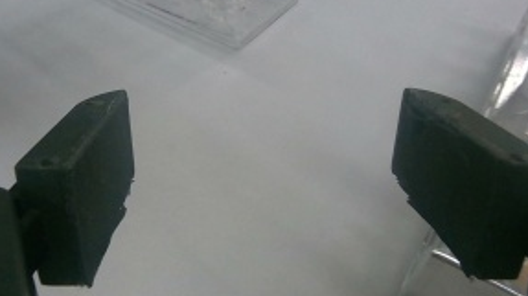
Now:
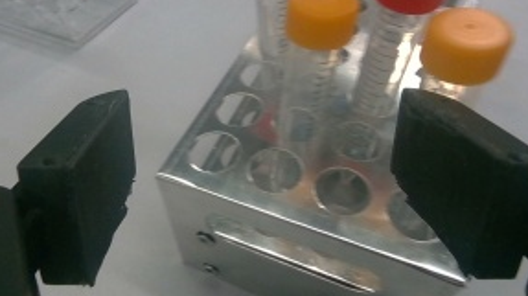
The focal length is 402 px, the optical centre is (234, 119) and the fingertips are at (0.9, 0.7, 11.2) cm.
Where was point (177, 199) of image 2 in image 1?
[444, 280]
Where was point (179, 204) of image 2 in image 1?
[442, 286]
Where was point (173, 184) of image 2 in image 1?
[449, 264]
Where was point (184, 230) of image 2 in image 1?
out of view
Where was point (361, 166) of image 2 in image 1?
out of view
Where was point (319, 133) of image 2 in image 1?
out of view
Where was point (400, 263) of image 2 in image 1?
out of view
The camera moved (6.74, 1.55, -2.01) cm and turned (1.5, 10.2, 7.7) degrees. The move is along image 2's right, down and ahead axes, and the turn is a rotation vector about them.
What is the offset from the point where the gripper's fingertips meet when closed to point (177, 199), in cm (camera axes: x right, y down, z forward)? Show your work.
In image 1: (444, 280)
Lens distortion: small
With the camera's turn undone = (444, 280) rotated by (-1.5, -10.2, -7.7) degrees = (380, 256)
Shift in x = 380 − 177 = 203 px
Pixels from centre = 380 − 234 = 146 px
Depth = (focal length × move right − pixels from centre × move ahead) ÷ shift = (402 × 6.74 − 146 × (-2.01)) ÷ 203 = (2709.48 − (-293.46)) ÷ 203 = 3002.94 ÷ 203 = 14.8 cm
Right of the camera = (x − centre x) × depth ÷ focal length = (177 − 234) × 14.8 ÷ 402 = -2.1 cm
Down from the camera = (y − centre y) × depth ÷ focal length = (199 − 119) × 14.8 ÷ 402 = 2.9 cm
Offset = (right, down, depth) − fingertips = (-2.1, 2.9, 14.8) − (0.9, 0.7, 11.2) = (-3.0, 2.2, 3.6) cm
Between the fingers? no
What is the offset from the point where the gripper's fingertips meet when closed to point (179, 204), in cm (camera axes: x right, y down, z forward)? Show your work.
In image 1: (442, 286)
Lens distortion: small
With the camera's turn undone = (442, 286) rotated by (-1.5, -10.2, -7.7) degrees = (379, 262)
Shift in x = 379 − 179 = 200 px
Pixels from centre = 379 − 234 = 145 px
Depth = (focal length × move right − pixels from centre × move ahead) ÷ shift = (402 × 6.74 − 145 × (-2.01)) ÷ 200 = (2709.48 − (-291.45)) ÷ 200 = 3000.93 ÷ 200 = 15.0 cm
Right of the camera = (x − centre x) × depth ÷ focal length = (179 − 234) × 15.0 ÷ 402 = -2.1 cm
Down from the camera = (y − centre y) × depth ÷ focal length = (204 − 119) × 15.0 ÷ 402 = 3.2 cm
Offset = (right, down, depth) − fingertips = (-2.1, 3.2, 15.0) − (0.9, 0.7, 11.2) = (-3.0, 2.5, 3.8) cm
Between the fingers? no
